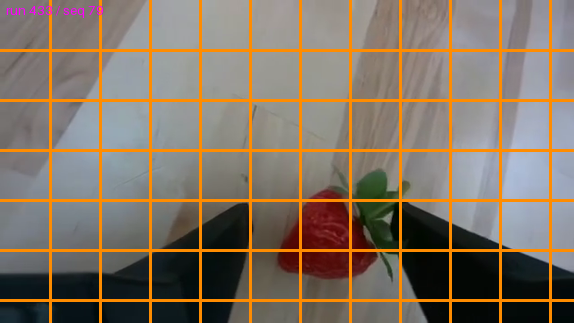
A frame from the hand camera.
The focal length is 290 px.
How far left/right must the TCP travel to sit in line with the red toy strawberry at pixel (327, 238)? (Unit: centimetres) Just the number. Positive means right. 0.3
